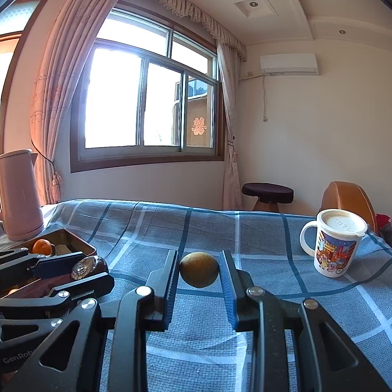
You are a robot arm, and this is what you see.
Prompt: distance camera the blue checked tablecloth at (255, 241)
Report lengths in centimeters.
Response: Looks like 33.6 cm.

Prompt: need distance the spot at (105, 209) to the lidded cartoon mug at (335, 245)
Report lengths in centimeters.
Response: roughly 48.8 cm

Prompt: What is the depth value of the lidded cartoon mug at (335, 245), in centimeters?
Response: The camera is 21.9 cm from the lidded cartoon mug at (335, 245).

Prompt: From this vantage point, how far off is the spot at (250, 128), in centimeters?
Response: The depth is 237.0 cm.

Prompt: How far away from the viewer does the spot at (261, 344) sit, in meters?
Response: It's about 0.045 m away.

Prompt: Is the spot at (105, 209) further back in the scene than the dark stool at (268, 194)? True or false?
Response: false

